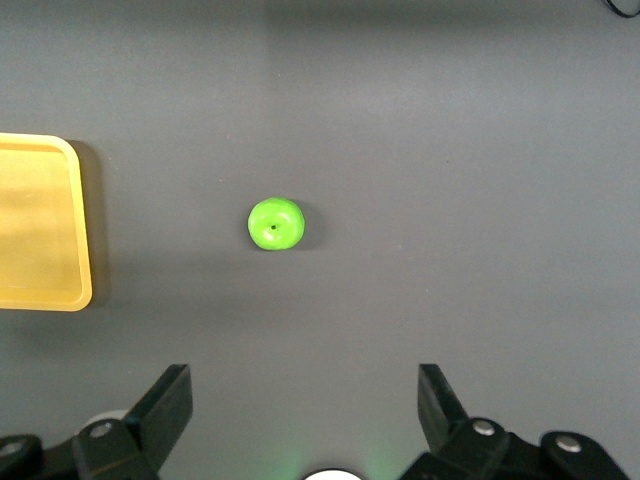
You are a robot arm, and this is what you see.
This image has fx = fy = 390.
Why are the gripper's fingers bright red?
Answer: The gripper's fingers are actually black, not red.
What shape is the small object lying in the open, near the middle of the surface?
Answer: It is round, with a small dimple on top.
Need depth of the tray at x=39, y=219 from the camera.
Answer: From the viewpoint of this photo, the tray at x=39, y=219 is 593 mm away.
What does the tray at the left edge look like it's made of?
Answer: Probably plastic
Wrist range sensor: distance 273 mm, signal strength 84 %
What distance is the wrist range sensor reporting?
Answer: 273 mm
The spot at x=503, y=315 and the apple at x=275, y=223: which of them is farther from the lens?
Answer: For the spot at x=503, y=315 versus the apple at x=275, y=223, the deeper object is the spot at x=503, y=315.
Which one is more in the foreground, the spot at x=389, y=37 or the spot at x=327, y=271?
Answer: Weighing the spot at x=389, y=37 against the spot at x=327, y=271 for camera distance, the nearer is the spot at x=389, y=37.
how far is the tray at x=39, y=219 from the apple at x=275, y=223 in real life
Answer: A straight line from the apple at x=275, y=223 to the tray at x=39, y=219 would be 380 mm long.
